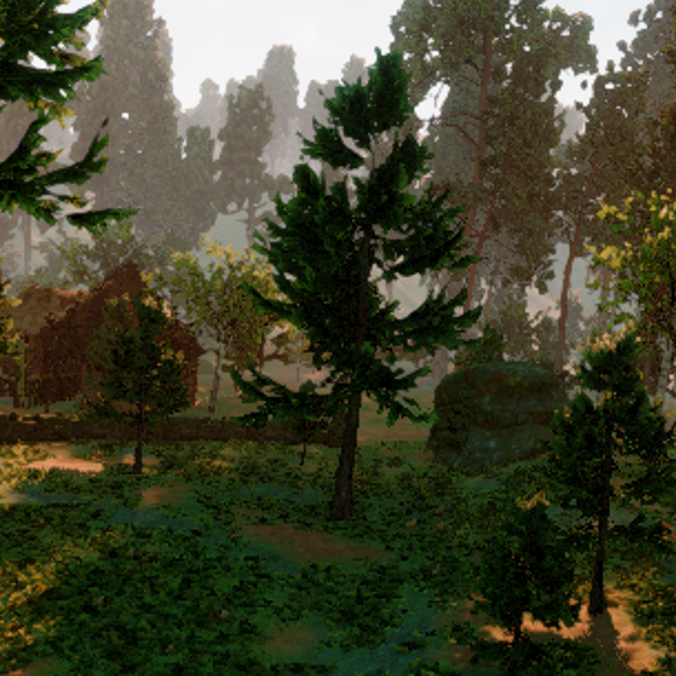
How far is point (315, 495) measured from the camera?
25.0 m

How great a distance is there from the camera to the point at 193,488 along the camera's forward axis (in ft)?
79.5

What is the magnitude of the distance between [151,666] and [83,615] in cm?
231

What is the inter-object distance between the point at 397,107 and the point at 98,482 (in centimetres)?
1515

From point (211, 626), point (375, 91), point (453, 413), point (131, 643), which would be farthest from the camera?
point (453, 413)

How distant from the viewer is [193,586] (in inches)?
691

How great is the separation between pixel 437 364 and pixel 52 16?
197 ft

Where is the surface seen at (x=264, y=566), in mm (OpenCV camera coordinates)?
(-1940, 6276, 19046)

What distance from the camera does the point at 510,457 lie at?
97.6 ft

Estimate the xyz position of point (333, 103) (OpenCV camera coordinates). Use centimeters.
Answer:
(-3, -676, 2148)

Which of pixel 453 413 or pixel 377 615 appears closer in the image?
pixel 377 615

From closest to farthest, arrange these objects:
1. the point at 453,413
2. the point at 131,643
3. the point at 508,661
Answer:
1. the point at 508,661
2. the point at 131,643
3. the point at 453,413

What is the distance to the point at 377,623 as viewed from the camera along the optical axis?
15.6 m

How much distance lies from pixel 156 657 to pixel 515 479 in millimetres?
15300

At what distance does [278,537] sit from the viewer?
20986 mm

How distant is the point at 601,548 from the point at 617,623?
1.58 meters

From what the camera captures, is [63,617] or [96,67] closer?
[96,67]

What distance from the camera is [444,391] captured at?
3415 cm

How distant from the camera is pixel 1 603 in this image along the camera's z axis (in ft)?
51.1

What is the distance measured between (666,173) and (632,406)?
1357 inches

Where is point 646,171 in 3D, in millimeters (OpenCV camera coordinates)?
(19215, -10148, 43635)

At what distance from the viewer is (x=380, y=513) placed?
926 inches

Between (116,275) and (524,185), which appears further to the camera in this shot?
(524,185)
